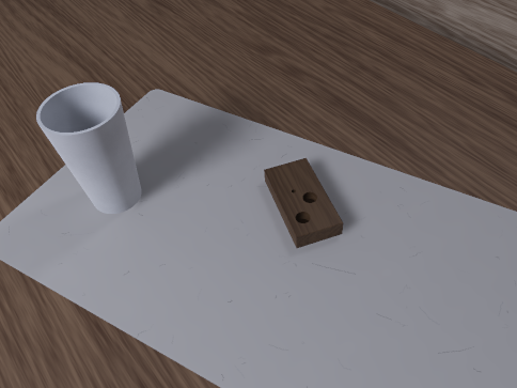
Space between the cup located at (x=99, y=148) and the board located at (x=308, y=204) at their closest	5.0 in
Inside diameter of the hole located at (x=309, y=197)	0.5 in
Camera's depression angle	48°
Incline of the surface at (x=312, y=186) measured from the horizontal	1°
